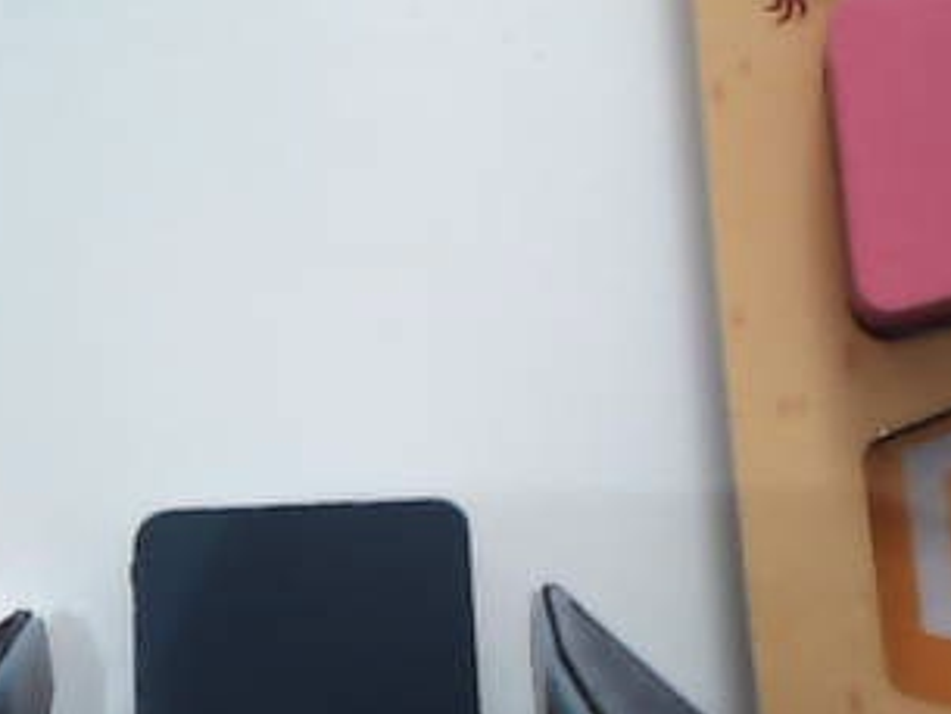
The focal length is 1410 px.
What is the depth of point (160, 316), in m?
0.16
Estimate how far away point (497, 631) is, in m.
0.16
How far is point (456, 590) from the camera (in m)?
0.12
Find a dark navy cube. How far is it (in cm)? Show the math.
Position in the image: (307, 634)
Edge pixels: (138, 686), (475, 671)
Size in pixels = sqrt((475 - 138)**2 + (686 - 671)**2) = 337 px
Physical size ~ 2.7 cm
Distance from the camera = focal length * physical size / size in pixels = 1410 * 2.7 / 337 = 11.3 cm
